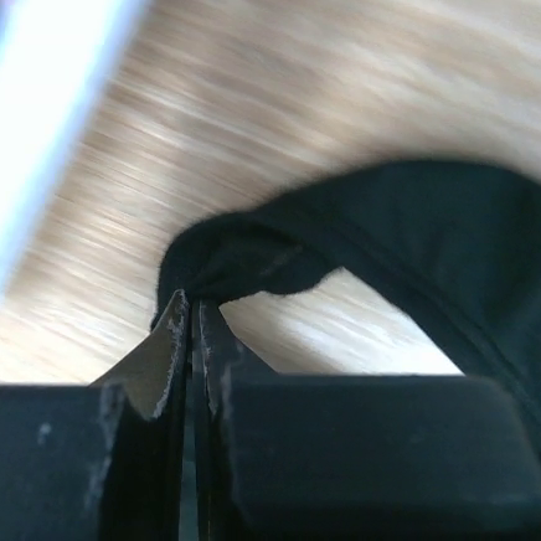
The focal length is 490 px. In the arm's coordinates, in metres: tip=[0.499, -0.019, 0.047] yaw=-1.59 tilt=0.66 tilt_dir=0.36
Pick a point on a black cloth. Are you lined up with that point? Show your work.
Black cloth: at (478, 250)
Going straight down, the gripper lands at: (213, 280)
Offset right in the picture ~ 0.084 m
Offset up in the picture ~ 0.017 m
Picture right, in the arm's axes = (cos(yaw), sin(yaw)) = (cos(-1.59), sin(-1.59)) = (-0.019, -1.000)
Picture up, in the arm's axes = (-sin(yaw), cos(yaw)) = (1.000, -0.019)
Move = offset right * picture right + offset up * picture up = 0.084 * (-0.019, -1.000) + 0.017 * (1.000, -0.019) = (0.015, -0.084) m
New position = tip + move = (0.499, -0.019) + (0.015, -0.084) = (0.514, -0.103) m
Distance to move = sqrt(0.015**2 + (-0.084)**2) = 0.085 m
Lined up (within 0.02 m)? 0.085 >= 0.02, so no
